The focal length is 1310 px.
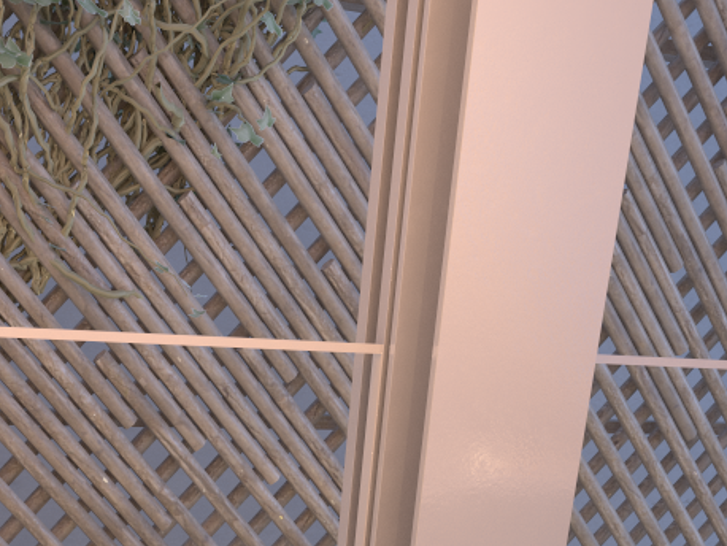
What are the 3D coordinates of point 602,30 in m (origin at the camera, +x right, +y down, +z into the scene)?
(0.18, -0.16, 1.20)

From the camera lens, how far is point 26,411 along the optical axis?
2673mm

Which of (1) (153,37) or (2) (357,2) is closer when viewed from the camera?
(1) (153,37)

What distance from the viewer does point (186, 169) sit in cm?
274

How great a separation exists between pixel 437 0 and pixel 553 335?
0.88ft

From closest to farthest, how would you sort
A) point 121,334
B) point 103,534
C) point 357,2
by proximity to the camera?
1. point 121,334
2. point 103,534
3. point 357,2

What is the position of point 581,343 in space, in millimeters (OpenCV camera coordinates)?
(182, 59, 1204)

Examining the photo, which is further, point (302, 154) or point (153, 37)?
point (302, 154)

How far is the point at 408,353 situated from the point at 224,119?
1678 millimetres

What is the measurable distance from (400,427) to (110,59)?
5.24 ft

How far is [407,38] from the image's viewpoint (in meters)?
1.26

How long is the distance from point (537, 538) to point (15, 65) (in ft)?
5.39

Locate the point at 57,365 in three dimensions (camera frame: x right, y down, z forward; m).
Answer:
(-0.57, 0.15, 2.60)

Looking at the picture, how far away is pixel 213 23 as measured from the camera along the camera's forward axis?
2.79m

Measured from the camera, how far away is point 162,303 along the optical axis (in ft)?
8.89

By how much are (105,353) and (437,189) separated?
153 centimetres

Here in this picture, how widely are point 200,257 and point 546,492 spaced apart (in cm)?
164

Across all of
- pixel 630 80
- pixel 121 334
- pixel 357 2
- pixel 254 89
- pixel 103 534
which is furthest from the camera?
pixel 357 2

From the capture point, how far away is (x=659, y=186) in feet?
10.9

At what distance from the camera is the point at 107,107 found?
266 centimetres

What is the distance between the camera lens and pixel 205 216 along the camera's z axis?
276 cm

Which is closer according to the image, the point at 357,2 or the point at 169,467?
the point at 169,467

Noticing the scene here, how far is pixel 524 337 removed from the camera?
118 cm
